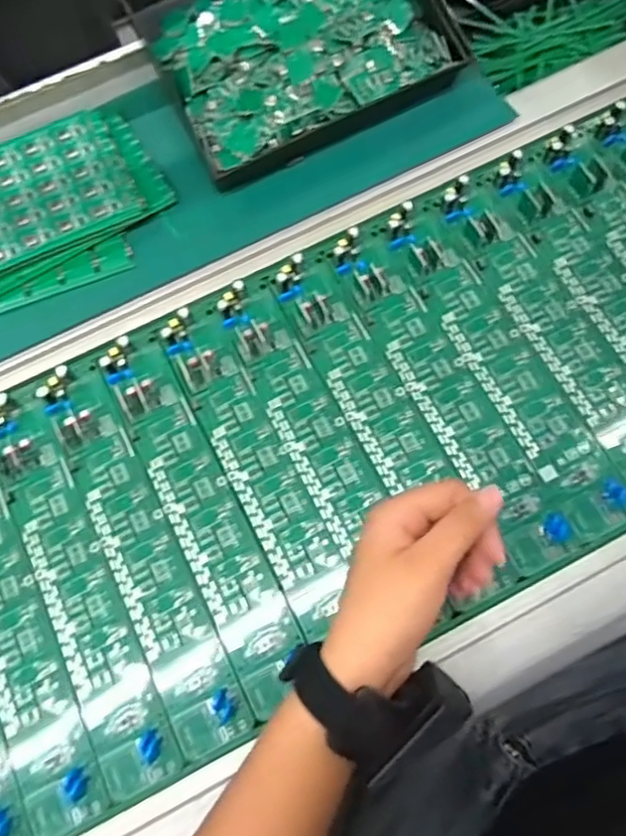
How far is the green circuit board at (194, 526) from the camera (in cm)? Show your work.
Opposite edges: (122, 338), (280, 696)
Real size ≈ 26.5 cm
Apparent size = √((280 - 122)² + (696 - 338)²) = 391 px
Focal length ≈ 640 px
Depth = focal length × real size / apparent size = 640 × 26.5 / 391 = 43.4 cm
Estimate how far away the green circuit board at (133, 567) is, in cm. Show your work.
Opposite edges: (66, 373), (218, 755)
Real size ≈ 27.2 cm
Apparent size = √((218 - 66)² + (755 - 373)²) = 411 px
Depth = focal length × real size / apparent size = 640 × 27.2 / 411 = 42.4 cm
